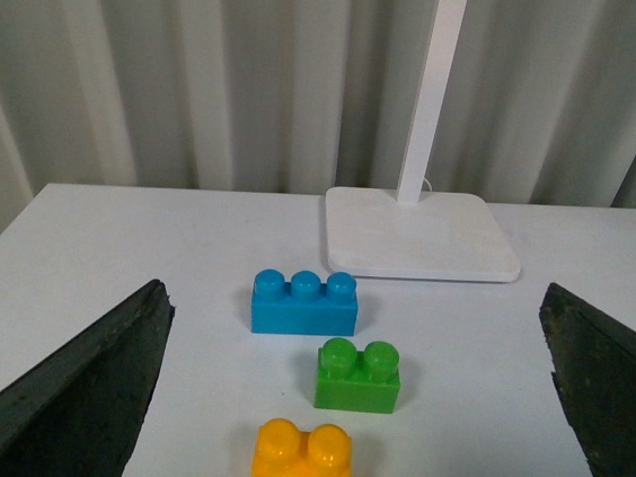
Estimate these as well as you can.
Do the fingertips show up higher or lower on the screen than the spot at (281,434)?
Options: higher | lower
higher
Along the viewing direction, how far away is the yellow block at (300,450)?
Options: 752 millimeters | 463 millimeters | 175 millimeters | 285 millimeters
285 millimeters
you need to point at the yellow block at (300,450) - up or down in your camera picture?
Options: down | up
down
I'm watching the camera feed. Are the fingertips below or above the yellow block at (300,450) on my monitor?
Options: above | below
above
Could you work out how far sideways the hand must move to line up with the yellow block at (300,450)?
left: 15 millimeters
